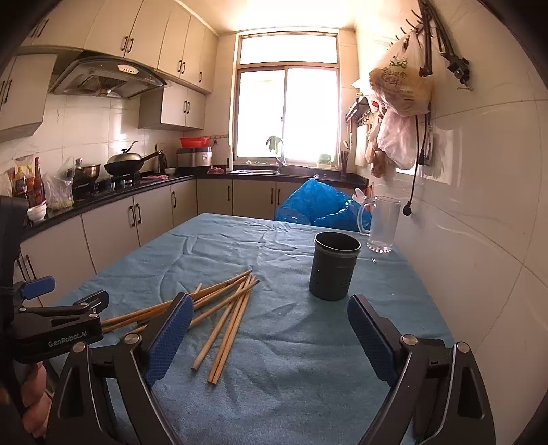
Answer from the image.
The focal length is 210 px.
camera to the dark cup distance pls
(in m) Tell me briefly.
Around 0.309 m.
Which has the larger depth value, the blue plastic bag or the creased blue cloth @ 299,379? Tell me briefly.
Farther: the blue plastic bag
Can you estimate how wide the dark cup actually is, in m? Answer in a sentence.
It's about 0.070 m across.
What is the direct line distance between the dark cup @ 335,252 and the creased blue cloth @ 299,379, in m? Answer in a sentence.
It comes to 0.189 m.
